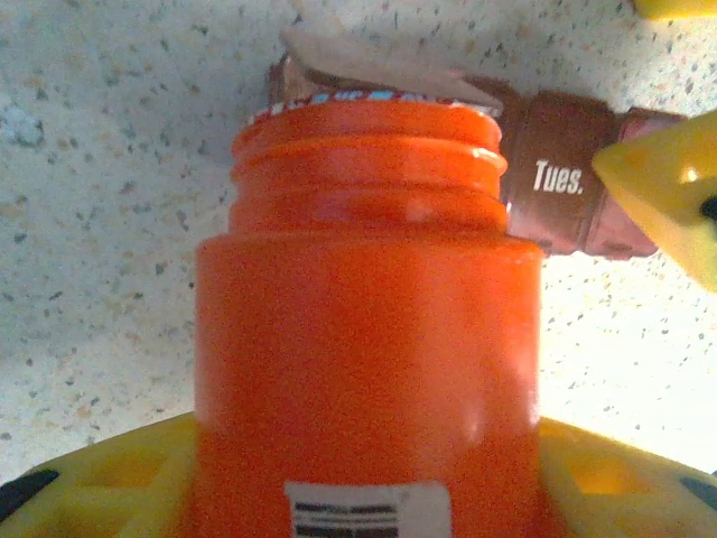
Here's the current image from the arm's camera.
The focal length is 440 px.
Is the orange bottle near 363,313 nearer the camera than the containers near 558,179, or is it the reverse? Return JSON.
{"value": "orange bottle"}

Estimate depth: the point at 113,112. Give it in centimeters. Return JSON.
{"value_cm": 9.5}

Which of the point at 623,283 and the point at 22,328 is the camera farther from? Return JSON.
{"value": "point at 623,283"}

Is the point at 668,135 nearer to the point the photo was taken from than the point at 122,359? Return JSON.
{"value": true}

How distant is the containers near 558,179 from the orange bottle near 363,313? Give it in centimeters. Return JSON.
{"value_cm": 8.4}

